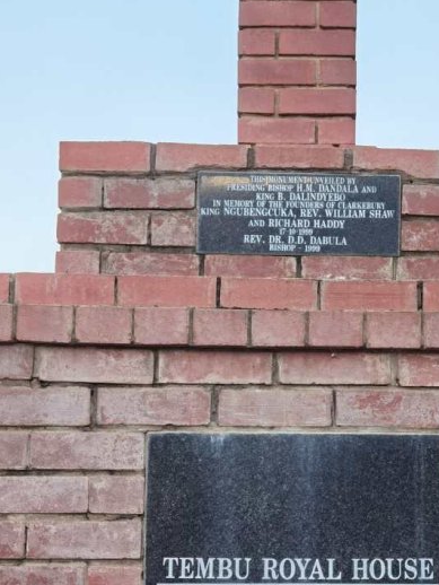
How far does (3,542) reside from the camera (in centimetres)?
260

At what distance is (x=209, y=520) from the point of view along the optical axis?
8.51 feet

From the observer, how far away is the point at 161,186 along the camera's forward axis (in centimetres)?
292

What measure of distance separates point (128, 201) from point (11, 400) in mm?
571

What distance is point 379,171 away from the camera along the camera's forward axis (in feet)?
9.58

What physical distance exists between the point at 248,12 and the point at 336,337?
92 centimetres

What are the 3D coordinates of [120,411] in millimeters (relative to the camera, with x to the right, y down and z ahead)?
(-218, 264, 2644)

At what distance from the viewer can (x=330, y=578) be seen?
101 inches

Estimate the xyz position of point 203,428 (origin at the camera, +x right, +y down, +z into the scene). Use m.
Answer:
(-0.03, 0.30, 2.63)

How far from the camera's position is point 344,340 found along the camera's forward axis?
103 inches

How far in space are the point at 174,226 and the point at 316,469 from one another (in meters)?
0.70

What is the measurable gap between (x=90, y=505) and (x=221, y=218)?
2.49ft

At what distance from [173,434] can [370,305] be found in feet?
1.75

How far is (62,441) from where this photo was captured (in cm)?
264

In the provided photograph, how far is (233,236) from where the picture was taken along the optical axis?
2885 millimetres

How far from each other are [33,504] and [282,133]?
1.09m

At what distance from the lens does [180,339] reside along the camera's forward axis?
8.65 ft

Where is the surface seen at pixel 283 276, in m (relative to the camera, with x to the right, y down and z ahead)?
(0.16, -0.04, 2.87)
